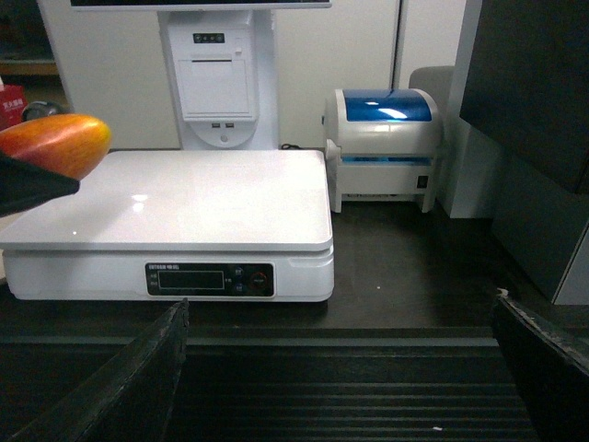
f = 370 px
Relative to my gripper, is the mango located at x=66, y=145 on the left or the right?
left
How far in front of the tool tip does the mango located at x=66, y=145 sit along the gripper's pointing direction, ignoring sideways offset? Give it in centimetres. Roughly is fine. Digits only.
20
